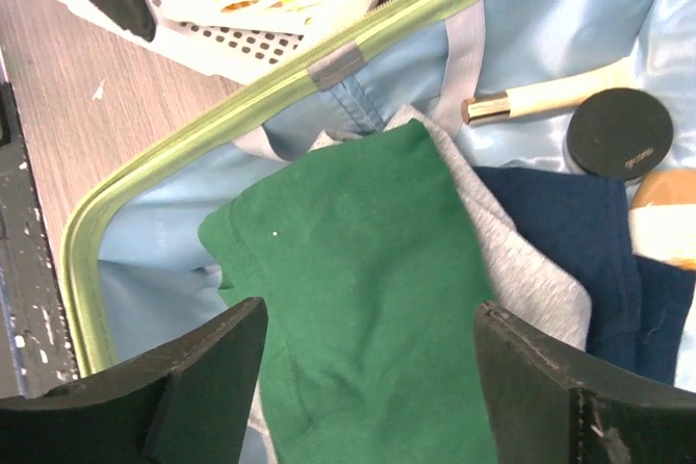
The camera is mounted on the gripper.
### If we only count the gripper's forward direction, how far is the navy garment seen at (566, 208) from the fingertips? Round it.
roughly 11 centimeters

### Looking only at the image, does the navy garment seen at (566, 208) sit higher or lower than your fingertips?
higher

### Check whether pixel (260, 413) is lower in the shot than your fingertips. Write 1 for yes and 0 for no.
1

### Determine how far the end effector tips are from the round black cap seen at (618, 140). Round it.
roughly 23 centimeters

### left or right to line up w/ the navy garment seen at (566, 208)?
right

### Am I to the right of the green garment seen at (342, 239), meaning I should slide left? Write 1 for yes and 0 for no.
1

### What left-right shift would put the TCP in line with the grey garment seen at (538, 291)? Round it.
right by 10 centimeters

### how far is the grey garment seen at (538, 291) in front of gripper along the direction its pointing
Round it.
roughly 7 centimeters

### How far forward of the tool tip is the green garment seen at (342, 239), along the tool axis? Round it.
roughly 9 centimeters

